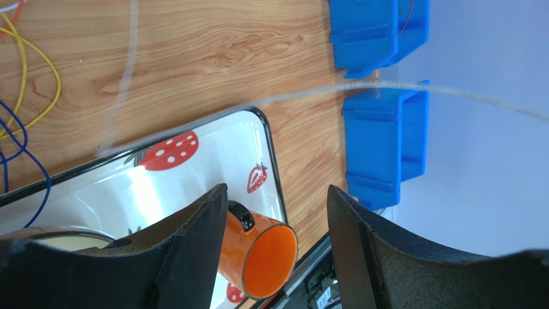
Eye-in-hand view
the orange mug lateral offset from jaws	26 mm left
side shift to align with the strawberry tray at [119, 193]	151 mm left
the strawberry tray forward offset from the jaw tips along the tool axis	59 mm
